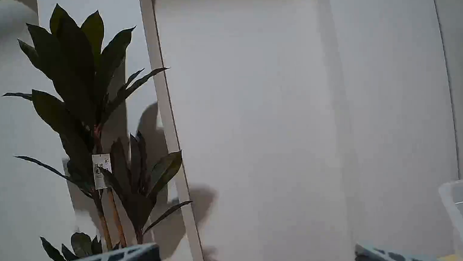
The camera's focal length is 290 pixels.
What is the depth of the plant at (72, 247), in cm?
108.2
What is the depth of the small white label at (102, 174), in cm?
106.6
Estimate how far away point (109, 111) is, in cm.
106.7
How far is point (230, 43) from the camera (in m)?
1.41
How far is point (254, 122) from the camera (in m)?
1.46
